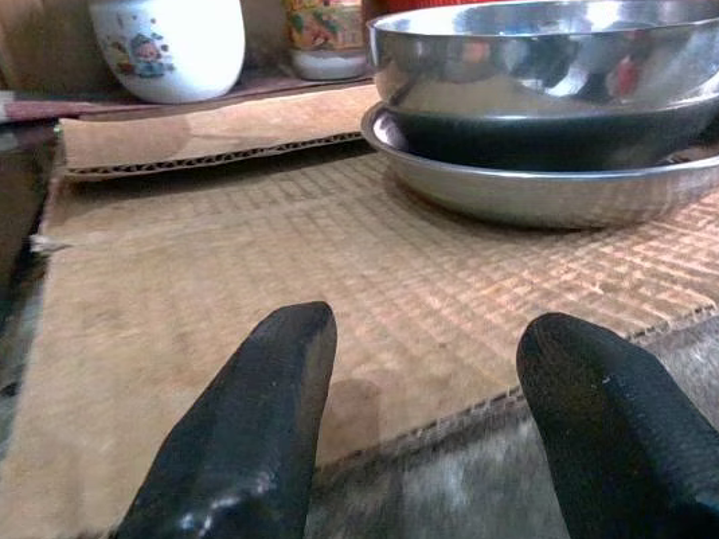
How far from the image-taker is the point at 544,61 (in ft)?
0.531

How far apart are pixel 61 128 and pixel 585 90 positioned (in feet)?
1.003

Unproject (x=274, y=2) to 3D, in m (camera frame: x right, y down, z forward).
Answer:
(-0.085, -0.272, 0.566)

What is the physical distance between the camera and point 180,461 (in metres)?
0.062

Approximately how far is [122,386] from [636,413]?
113mm

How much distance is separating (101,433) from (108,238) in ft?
0.372

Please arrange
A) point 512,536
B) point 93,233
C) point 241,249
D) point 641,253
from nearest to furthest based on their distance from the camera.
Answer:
point 512,536
point 641,253
point 241,249
point 93,233

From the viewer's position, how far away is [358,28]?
1.710ft

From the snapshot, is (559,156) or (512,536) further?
(559,156)

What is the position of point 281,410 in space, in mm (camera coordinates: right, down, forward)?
(-10, 17, 68)

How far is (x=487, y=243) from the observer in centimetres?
18.9

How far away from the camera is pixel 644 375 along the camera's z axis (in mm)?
68

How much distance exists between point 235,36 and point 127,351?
0.398 metres

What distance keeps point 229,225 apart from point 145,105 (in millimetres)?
310

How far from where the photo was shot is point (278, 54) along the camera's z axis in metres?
0.589

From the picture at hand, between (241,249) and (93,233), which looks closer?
(241,249)

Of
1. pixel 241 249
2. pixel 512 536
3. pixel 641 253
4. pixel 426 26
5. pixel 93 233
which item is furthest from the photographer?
pixel 426 26

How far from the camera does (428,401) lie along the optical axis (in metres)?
0.119

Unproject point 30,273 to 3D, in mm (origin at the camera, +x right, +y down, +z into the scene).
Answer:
(-115, 1, 199)

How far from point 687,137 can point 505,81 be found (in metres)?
0.074

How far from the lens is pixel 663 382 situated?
67 millimetres

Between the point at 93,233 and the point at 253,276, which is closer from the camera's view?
the point at 253,276

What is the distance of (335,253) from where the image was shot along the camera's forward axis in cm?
19.2
